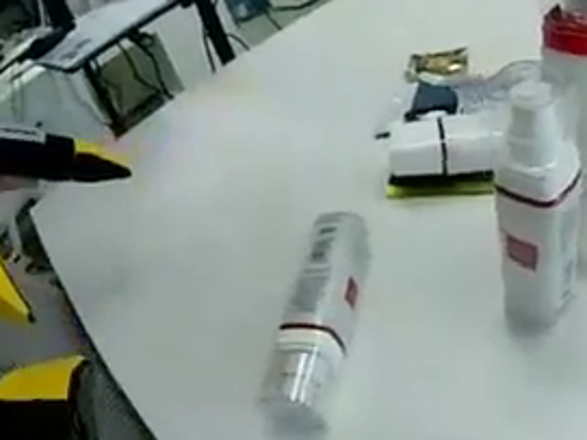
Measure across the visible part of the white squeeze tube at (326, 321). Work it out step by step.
True size ≈ 3.5 cm
Endpoints: (285, 307), (353, 330)
Size in the image = √((353 - 285)² + (330 - 307)²) = 72 px
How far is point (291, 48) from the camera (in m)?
0.647
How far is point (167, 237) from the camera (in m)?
0.350
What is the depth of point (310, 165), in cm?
37.4
